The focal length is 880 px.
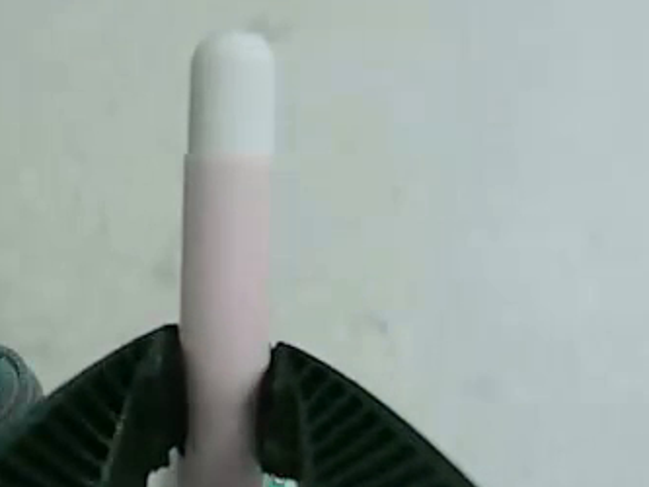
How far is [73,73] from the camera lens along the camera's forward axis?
0.35m

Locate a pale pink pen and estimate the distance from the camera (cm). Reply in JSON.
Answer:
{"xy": [232, 197], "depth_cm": 12.9}

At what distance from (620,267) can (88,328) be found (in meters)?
0.21

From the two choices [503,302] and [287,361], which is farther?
[503,302]

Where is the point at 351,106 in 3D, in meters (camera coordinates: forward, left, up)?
(0.367, -0.011, 0.057)

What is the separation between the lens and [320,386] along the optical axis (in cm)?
12.3

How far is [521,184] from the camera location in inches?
14.54

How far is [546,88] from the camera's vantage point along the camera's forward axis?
0.38 m

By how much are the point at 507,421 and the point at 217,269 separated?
23.9cm

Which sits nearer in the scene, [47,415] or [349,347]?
[47,415]

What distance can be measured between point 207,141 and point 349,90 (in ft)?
0.81

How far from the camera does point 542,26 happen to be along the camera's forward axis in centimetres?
38.8

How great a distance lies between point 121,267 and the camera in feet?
1.10

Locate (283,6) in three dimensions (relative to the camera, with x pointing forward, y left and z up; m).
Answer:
(0.373, 0.017, 0.101)

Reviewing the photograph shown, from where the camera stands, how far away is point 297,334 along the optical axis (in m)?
0.34

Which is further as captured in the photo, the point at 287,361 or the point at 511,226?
the point at 511,226

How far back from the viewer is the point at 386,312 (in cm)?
34.7

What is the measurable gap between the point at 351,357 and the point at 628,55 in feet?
0.59
